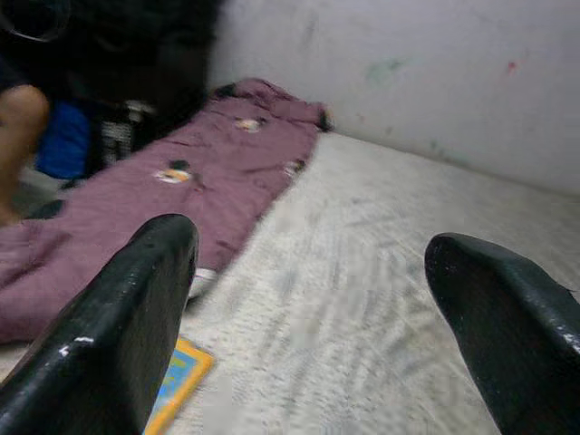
Q1. From this vantage point, how far off is the spot at [161, 347]?
(A) 3.6 centimeters (B) 16.9 centimeters (C) 7.8 centimeters (D) 1.7 centimeters
A1. (C)

Q2. From this vantage point, how far off is the spot at [302, 335]?
(A) 27.0 centimeters (B) 57.2 centimeters
A2. (B)

Q3. From this vantage point, how far off is the spot at [62, 256]?
(A) 96.4 centimeters (B) 170.1 centimeters (C) 54.6 centimeters (D) 30.9 centimeters
A3. (C)

